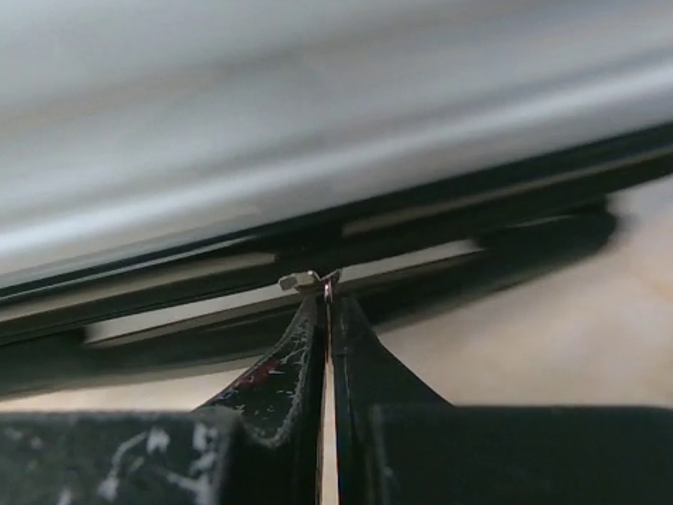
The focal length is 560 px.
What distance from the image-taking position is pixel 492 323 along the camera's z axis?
0.24 m

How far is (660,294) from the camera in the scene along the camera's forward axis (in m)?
0.24

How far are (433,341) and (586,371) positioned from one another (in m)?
0.06

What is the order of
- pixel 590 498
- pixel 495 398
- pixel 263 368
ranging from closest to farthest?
pixel 590 498 → pixel 263 368 → pixel 495 398

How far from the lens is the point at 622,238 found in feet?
0.80

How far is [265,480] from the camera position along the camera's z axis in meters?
0.05

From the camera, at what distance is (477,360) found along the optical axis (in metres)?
0.23

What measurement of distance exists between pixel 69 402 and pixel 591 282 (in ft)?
0.76

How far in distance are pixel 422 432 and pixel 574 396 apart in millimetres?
217

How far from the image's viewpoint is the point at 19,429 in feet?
0.11

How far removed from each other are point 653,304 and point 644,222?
3.8 cm

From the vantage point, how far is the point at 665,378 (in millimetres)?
225

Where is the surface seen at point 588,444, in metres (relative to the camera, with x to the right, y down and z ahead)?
(0.015, 0.012, 0.033)

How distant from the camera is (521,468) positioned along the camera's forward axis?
0.03 m

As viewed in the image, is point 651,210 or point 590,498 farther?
point 651,210

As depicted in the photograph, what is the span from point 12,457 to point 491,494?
28 mm

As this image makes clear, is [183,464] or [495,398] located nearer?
[183,464]

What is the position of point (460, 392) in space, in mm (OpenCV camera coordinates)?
(51, 57, 228)

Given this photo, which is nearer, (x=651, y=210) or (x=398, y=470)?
(x=398, y=470)

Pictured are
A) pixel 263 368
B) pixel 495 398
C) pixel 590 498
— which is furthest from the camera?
pixel 495 398

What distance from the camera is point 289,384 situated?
0.09 meters

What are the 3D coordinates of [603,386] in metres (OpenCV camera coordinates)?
(0.109, 0.055, 0.225)
